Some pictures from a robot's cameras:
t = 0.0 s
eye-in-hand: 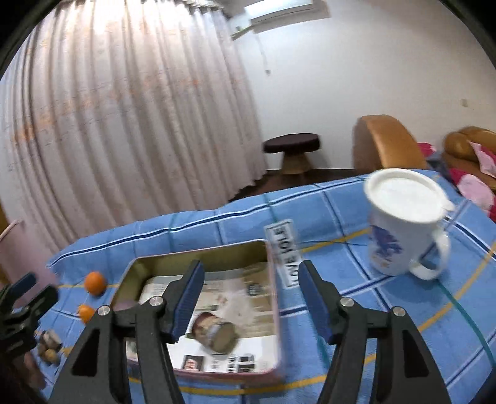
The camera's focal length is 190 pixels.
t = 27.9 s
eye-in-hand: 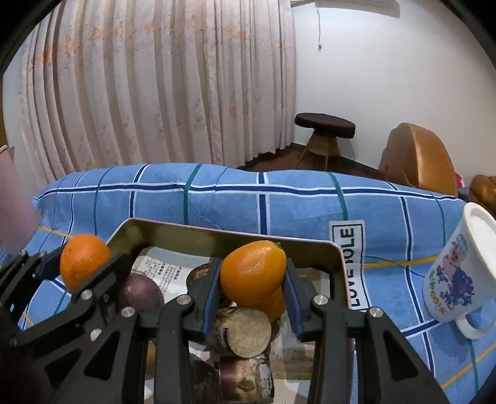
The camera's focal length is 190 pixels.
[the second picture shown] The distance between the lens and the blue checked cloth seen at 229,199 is 17.5 cm.
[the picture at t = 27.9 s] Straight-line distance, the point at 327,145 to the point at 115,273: 187.7 cm.
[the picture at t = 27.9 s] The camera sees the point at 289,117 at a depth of 199.4 cm.
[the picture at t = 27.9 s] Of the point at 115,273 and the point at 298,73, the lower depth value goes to the point at 115,273.
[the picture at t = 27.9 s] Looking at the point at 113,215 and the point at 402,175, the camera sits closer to the point at 113,215.
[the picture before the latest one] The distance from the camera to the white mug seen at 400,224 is 12.6 cm.
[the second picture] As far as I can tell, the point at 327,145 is 162.9 cm from the camera.
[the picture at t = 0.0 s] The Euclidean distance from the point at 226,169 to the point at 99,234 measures 163.0 cm.
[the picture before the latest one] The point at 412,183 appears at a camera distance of 15.4 cm.
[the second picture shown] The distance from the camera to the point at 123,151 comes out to 84.6 cm.
